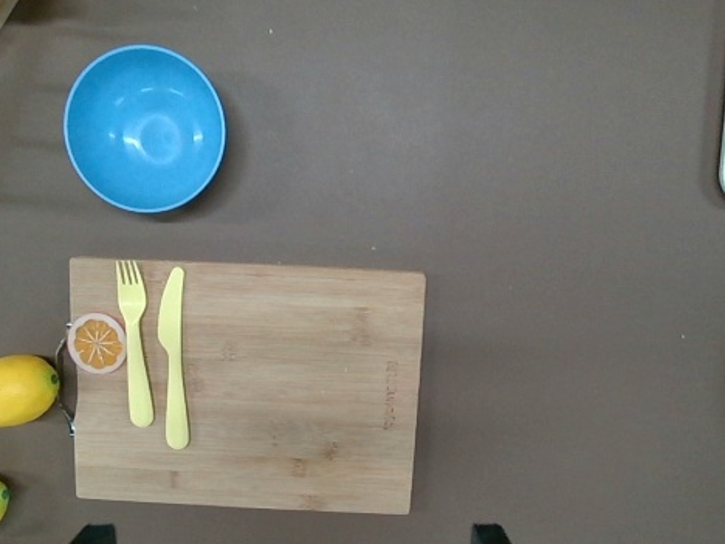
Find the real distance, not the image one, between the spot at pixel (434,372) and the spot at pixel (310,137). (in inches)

About 9.8in.

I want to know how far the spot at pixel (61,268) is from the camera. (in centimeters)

About 55.3cm.

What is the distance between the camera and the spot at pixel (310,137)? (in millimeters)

About 553mm.

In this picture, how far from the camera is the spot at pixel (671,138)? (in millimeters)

About 565mm.

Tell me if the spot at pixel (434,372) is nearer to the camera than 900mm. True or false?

True.

